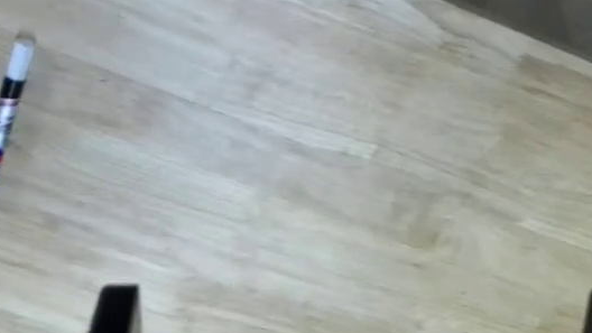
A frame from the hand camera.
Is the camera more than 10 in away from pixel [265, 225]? Yes
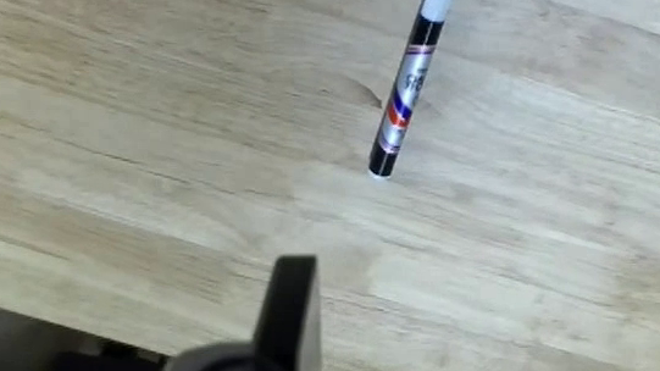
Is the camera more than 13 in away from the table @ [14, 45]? Yes
